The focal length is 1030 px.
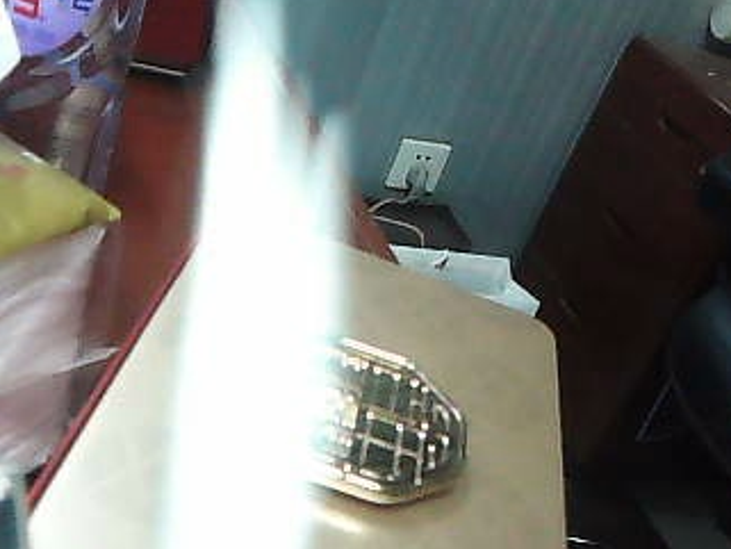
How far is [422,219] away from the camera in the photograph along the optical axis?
65.60 inches

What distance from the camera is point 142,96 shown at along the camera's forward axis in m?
0.519

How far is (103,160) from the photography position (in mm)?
352

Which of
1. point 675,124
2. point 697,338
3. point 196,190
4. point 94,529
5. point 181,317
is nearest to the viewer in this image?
point 94,529

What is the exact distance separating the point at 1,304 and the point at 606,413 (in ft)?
4.374

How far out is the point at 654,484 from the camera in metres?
1.527

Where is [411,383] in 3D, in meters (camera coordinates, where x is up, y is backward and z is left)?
(-0.022, -0.211, -0.009)

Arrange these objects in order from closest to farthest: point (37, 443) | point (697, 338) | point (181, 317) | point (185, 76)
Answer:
point (181, 317), point (37, 443), point (185, 76), point (697, 338)

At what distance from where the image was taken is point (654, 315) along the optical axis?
143.3cm

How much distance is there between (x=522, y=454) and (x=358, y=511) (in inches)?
1.81

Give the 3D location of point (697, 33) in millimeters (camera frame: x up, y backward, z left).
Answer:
(374, -1665, -515)

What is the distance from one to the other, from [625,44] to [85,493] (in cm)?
159.0

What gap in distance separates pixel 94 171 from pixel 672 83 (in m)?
1.264

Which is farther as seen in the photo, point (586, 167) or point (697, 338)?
point (586, 167)

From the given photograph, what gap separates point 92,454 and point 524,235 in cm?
166.2

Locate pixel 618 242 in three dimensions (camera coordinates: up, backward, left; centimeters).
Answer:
(4.5, -152.6, -36.5)

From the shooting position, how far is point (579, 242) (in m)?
1.612

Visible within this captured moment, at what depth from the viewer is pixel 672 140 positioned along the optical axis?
1463 mm

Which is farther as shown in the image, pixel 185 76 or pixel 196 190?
pixel 185 76

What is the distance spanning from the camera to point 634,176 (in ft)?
4.988

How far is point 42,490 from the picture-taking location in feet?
0.539

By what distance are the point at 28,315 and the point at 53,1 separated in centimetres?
11.0

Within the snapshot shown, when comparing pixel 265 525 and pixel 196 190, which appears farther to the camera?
pixel 196 190
